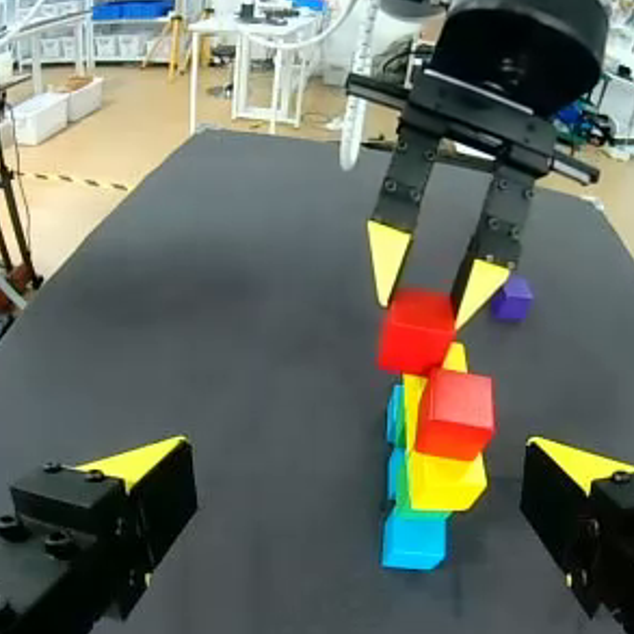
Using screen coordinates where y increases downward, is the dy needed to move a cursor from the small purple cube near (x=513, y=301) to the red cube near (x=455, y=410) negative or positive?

positive

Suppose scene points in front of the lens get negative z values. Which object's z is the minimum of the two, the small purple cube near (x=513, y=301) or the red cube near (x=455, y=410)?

the small purple cube

